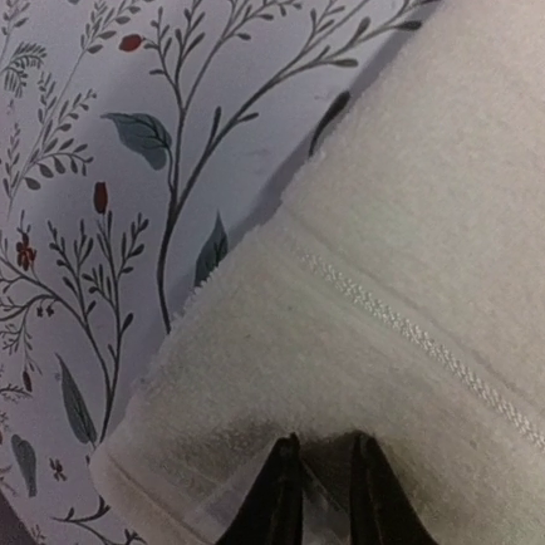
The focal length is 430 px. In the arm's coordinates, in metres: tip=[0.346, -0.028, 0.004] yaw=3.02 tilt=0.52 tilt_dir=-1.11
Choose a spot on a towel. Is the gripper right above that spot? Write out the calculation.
Towel: at (486, 288)
Going straight down, the gripper lands at: (329, 451)
Gap right in the picture ≈ 0.034 m
Gap up in the picture ≈ 0.041 m
Picture right, in the arm's axes = (cos(yaw), sin(yaw)) = (cos(3.02), sin(3.02)) = (-0.993, 0.121)
Picture up, in the arm's axes = (-sin(yaw), cos(yaw)) = (-0.121, -0.993)
Move = gap right × picture right + gap up × picture up = 0.034 × (-0.993, 0.121) + 0.041 × (-0.121, -0.993) = (-0.039, -0.037) m
New position = tip + move = (0.346, -0.028) + (-0.039, -0.037) = (0.307, -0.065) m
Distance to move = √((-0.039)² + (-0.037)²) = 0.054 m
Lined up (within 0.02 m)? 0.054 ≥ 0.02, so no
